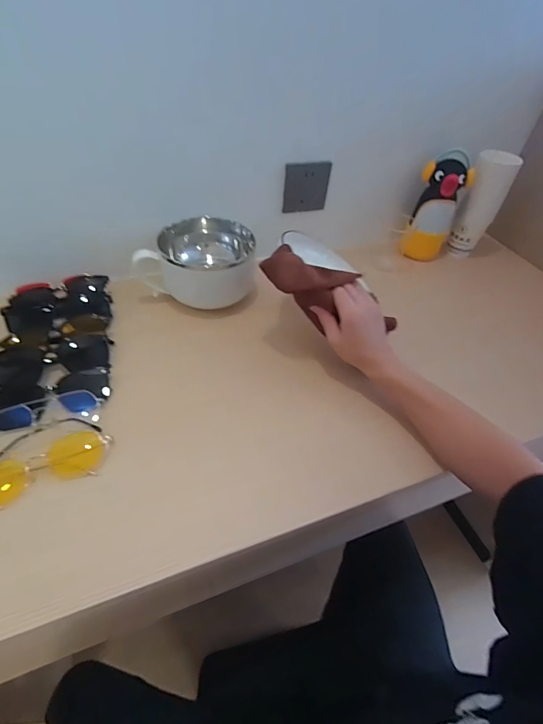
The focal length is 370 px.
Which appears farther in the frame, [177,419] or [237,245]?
[237,245]

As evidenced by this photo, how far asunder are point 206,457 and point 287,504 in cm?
13.5

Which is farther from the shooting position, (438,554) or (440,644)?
(438,554)

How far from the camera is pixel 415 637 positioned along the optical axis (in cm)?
57.4

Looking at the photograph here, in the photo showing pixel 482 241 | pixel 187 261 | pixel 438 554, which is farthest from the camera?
pixel 438 554

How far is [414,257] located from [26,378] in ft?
2.340

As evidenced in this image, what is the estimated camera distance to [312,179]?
2.048 feet

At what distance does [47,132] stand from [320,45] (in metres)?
0.545

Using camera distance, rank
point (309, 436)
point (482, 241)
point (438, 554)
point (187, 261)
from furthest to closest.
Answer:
1. point (438, 554)
2. point (482, 241)
3. point (187, 261)
4. point (309, 436)

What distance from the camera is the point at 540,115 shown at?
2.239 feet

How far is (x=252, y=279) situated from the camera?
22.42 inches

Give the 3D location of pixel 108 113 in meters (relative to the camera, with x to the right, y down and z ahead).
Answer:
(-0.271, -0.414, 0.610)

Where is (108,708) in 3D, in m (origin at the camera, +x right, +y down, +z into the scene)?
(-0.251, 0.535, 0.564)

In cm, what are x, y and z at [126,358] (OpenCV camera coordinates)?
(-21.2, -0.5, 53.7)

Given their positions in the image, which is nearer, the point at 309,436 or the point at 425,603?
the point at 309,436

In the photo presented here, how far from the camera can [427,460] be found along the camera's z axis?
452 millimetres

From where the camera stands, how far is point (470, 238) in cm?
73.6

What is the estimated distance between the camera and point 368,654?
579mm

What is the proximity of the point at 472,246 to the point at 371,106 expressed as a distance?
0.340 m

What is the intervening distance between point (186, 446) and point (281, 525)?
176 millimetres

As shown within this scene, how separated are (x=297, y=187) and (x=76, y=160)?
1.230ft

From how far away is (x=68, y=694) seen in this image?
1.830 feet

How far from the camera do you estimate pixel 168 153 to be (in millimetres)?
667
